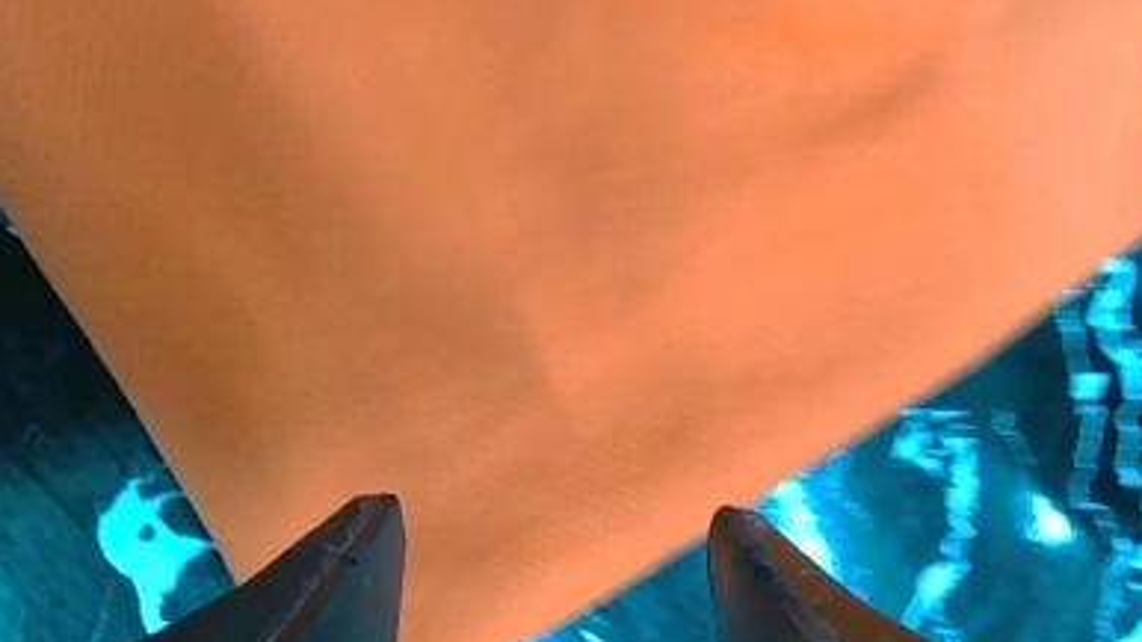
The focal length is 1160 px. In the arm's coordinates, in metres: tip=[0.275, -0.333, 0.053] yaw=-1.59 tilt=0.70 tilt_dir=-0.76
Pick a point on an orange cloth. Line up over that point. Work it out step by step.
Orange cloth: pixel (528, 93)
Going straight down, the gripper lands at: (448, 439)
Offset right in the picture ≈ 0.013 m
Offset up in the picture ≈ 0.050 m
Picture right, in the arm's axes = (cos(yaw), sin(yaw)) = (cos(-1.59), sin(-1.59)) = (-0.019, -1.000)
Picture up, in the arm's axes = (-sin(yaw), cos(yaw)) = (1.000, -0.019)
Move = offset right × picture right + offset up × picture up = 0.013 × (-0.019, -1.000) + 0.050 × (1.000, -0.019) = (0.050, -0.014) m
Goal = tip + move = (0.275, -0.333) + (0.050, -0.014) = (0.325, -0.347) m
Length of the move = √(0.050² + (-0.014)²) = 0.052 m
Lined up already (within 0.02 m)? 0.052 ≥ 0.02, so no
